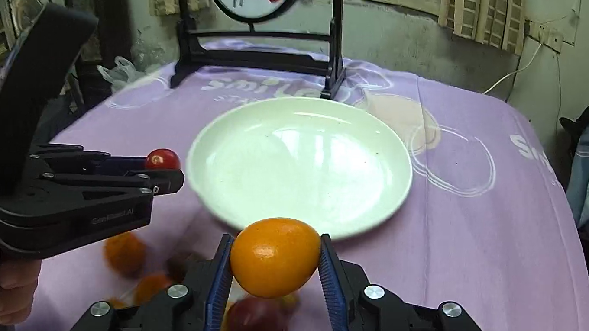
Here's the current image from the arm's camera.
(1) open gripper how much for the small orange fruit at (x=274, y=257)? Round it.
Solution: 4 cm.
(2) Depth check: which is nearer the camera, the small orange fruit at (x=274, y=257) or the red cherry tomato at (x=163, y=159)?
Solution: The small orange fruit.
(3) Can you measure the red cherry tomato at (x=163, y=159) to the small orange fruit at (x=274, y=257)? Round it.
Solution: 13 cm.
